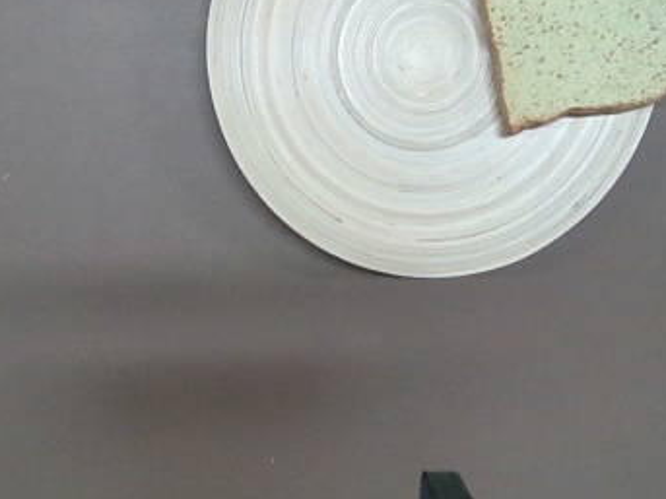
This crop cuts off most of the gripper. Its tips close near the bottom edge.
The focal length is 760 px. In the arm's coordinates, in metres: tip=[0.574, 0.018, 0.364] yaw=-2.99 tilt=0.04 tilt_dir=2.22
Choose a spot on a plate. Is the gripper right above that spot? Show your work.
Plate: pixel (379, 57)
Going straight down, the gripper lands at: (224, 224)
Error right in the image ≈ 0.109 m
Error up in the image ≈ 0.114 m
Image right, in the arm's axes = (cos(yaw), sin(yaw)) = (cos(-2.99), sin(-2.99)) = (-0.989, -0.151)
Image up, in the arm's axes = (-sin(yaw), cos(yaw)) = (0.151, -0.989)
Move = error right × image right + error up × image up = 0.109 × (-0.989, -0.151) + 0.114 × (0.151, -0.989) = (-0.091, -0.129) m
Goal = tip + move = (0.574, 0.018) + (-0.091, -0.129) = (0.483, -0.111) m
Distance to move = √((-0.091)² + (-0.129)²) = 0.158 m
Lined up (within 0.02 m)? 0.158 ≥ 0.02, so no
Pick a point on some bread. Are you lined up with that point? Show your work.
Bread: pixel (602, 26)
Going straight down, the gripper lands at: (224, 224)
Error right in the image ≈ 0.244 m
Error up in the image ≈ 0.130 m
Image right, in the arm's axes = (cos(yaw), sin(yaw)) = (cos(-2.99), sin(-2.99)) = (-0.989, -0.151)
Image up, in the arm's axes = (-sin(yaw), cos(yaw)) = (0.151, -0.989)
Move = error right × image right + error up × image up = 0.244 × (-0.989, -0.151) + 0.130 × (0.151, -0.989) = (-0.222, -0.165) m
Goal = tip + move = (0.574, 0.018) + (-0.222, -0.165) = (0.352, -0.147) m
Distance to move = √((-0.222)² + (-0.165)²) = 0.277 m
Lined up (within 0.02 m)? 0.277 ≥ 0.02, so no
